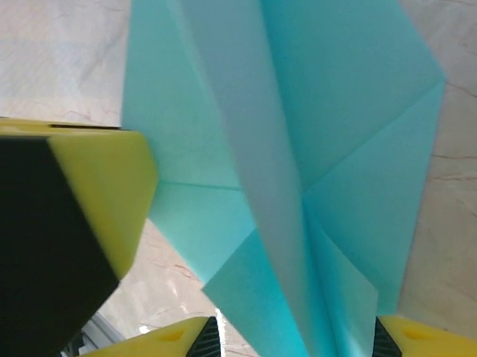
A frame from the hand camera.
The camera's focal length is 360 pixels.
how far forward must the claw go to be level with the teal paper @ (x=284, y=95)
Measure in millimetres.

41

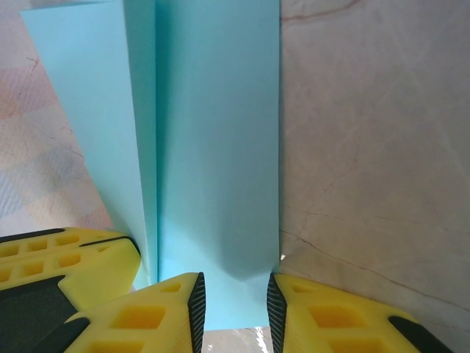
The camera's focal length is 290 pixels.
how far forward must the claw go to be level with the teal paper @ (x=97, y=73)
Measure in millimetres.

24

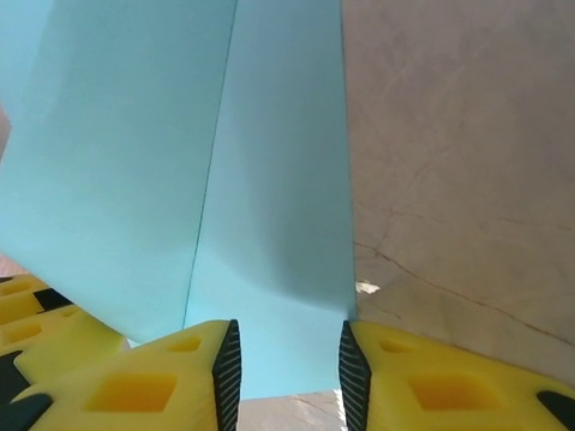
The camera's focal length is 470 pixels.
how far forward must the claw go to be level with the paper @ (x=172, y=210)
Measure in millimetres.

27

